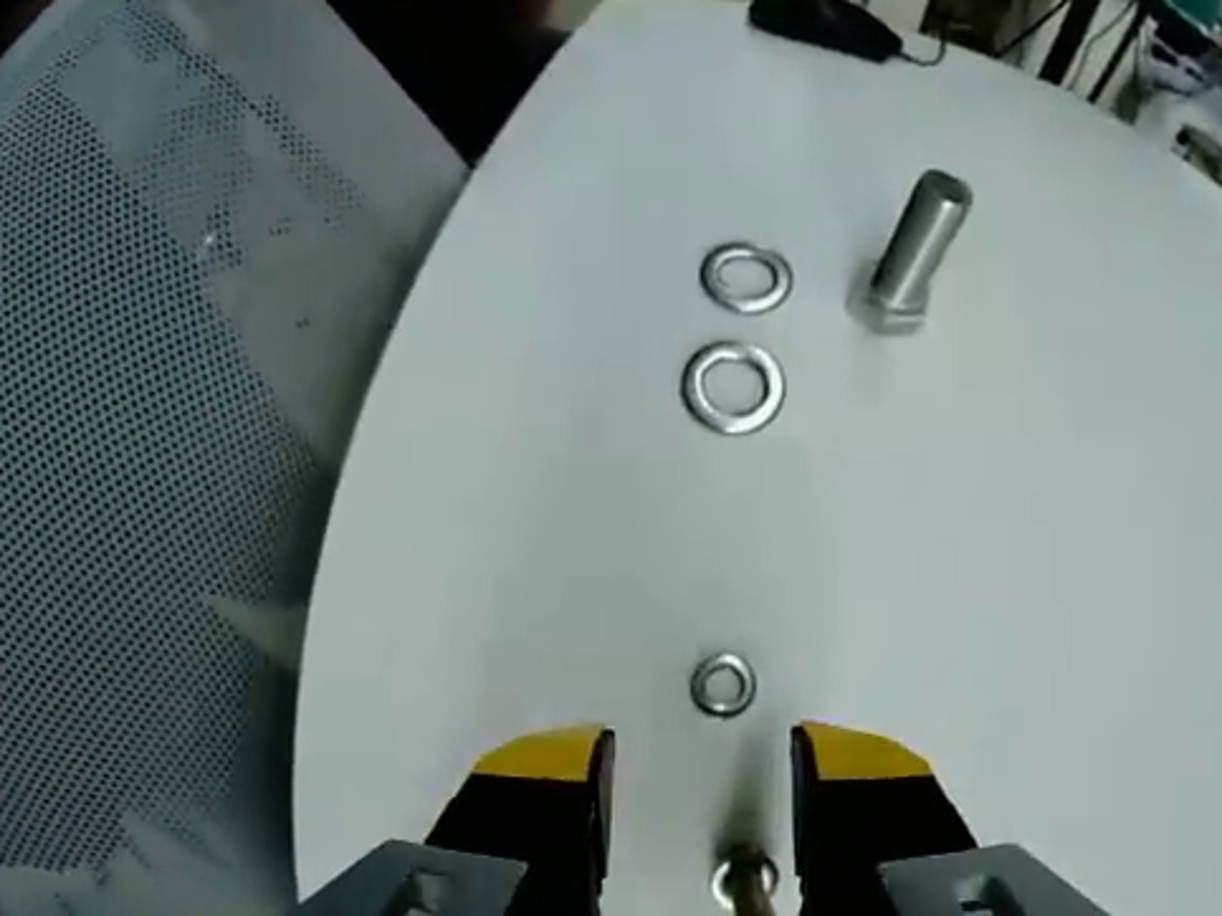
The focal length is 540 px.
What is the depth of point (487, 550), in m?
0.165
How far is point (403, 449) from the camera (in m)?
0.177
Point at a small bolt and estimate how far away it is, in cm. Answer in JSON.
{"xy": [750, 902], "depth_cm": 10.8}
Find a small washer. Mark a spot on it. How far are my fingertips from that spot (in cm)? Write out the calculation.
Where the fingertips would meet: at (725, 709), depth ≈ 12.8 cm
Small washer: at (719, 687), depth ≈ 15.2 cm
Ahead = object depth − fingertip depth = 15.2 − 12.8 = 2.4 cm
Right of the fingertips ≈ 0.0 cm
Down from the fingertips ≈ 0.3 cm
Total distance = √(ahead² + right² + down²) = √(2.4² + 0.0² + 0.3²) = 2.4 cm
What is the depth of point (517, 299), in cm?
19.6
